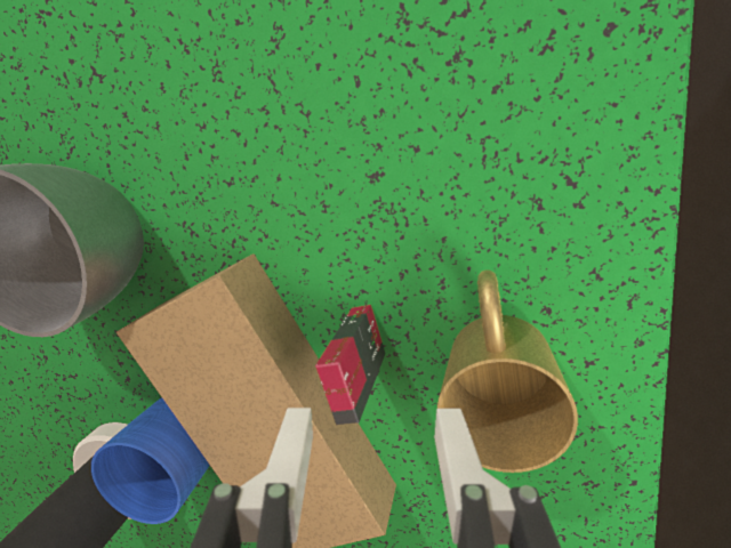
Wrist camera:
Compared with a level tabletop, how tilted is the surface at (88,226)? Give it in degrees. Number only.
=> 89
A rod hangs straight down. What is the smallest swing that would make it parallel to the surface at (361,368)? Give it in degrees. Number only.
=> 0
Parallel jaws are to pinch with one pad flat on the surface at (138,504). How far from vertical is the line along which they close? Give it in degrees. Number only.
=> 89
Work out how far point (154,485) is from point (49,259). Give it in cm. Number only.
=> 18.9
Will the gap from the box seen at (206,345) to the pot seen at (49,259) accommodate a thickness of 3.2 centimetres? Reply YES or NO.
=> NO
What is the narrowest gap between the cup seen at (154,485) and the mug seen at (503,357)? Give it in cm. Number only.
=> 18.5
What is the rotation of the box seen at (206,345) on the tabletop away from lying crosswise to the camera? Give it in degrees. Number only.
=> 60
